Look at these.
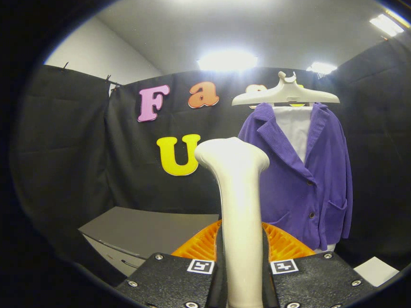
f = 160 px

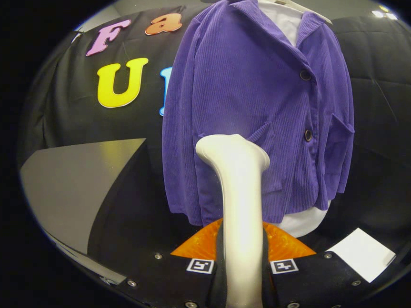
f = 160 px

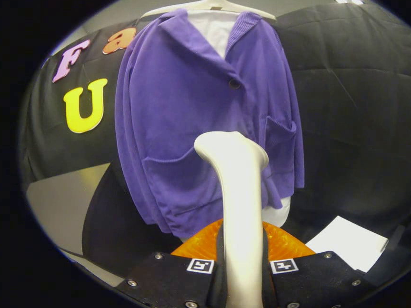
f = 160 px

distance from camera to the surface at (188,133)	28.2 centimetres
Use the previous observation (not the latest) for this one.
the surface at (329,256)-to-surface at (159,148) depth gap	76.4 centimetres
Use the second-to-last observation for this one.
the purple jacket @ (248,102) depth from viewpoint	21.8 centimetres
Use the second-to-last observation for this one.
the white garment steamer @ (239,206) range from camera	11.4 centimetres
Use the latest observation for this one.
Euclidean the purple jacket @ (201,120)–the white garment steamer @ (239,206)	20.8 centimetres
